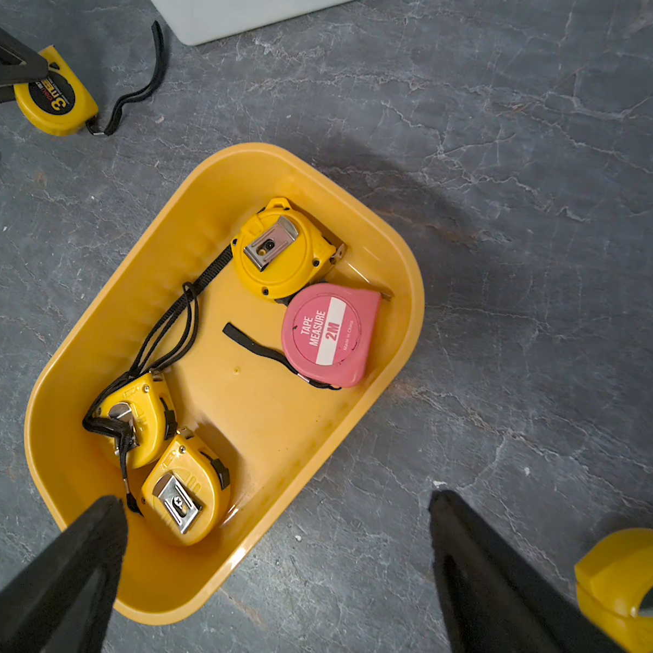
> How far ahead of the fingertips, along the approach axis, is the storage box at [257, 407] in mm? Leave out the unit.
141
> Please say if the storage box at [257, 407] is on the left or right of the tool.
left
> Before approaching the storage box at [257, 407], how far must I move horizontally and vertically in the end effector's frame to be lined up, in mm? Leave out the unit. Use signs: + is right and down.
(-13, 81)
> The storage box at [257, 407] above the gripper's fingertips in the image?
yes
